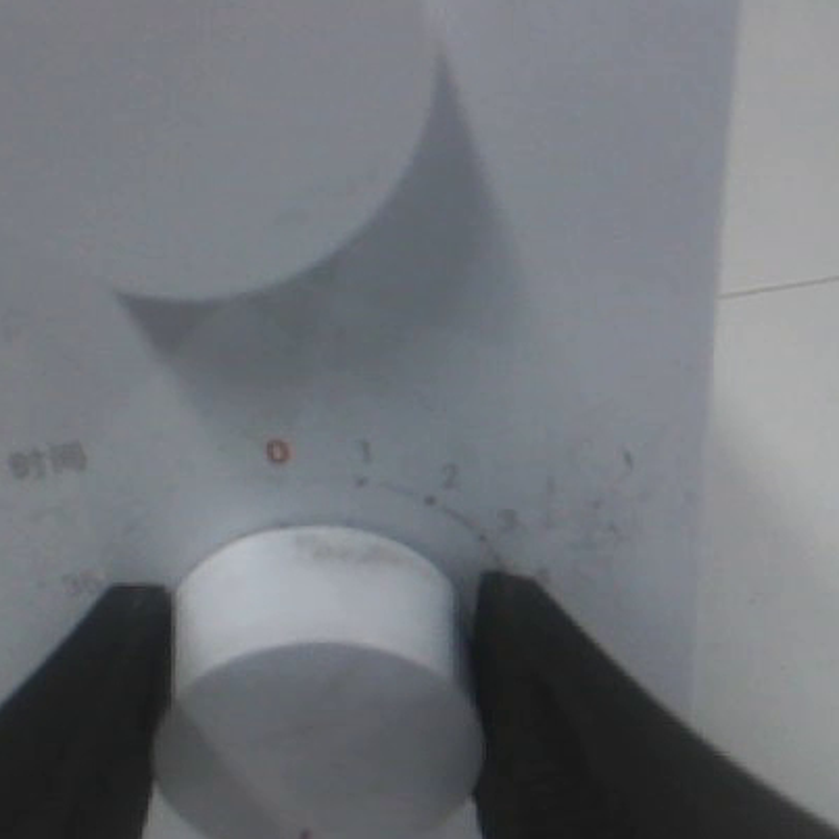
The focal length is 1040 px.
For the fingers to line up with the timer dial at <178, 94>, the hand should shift 10 mm to the left.
